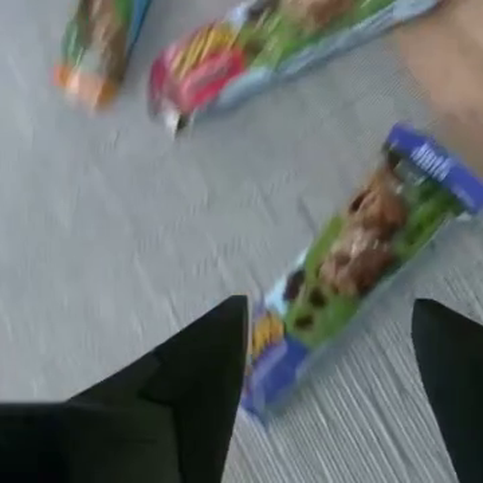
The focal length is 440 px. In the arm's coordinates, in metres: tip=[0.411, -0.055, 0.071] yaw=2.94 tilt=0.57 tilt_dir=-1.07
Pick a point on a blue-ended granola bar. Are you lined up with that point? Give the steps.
Blue-ended granola bar: at (362, 248)
Spot straight below the gripper: (392, 305)
Offset right in the picture ~ -0.008 m
Offset up in the picture ~ 0.022 m
Picture right, in the arm's axes = (cos(yaw), sin(yaw)) = (cos(2.94), sin(2.94)) = (-0.980, 0.200)
Picture up, in the arm's axes = (-sin(yaw), cos(yaw)) = (-0.200, -0.980)
Move = offset right * picture right + offset up * picture up = -0.008 * (-0.980, 0.200) + 0.022 * (-0.200, -0.980) = (0.003, -0.023) m
New position = tip + move = (0.411, -0.055) + (0.003, -0.023) = (0.414, -0.078) m
Length of the move = sqrt(0.003**2 + (-0.023)**2) = 0.023 m
Lined up (within 0.02 m)? 0.023 >= 0.02, so no
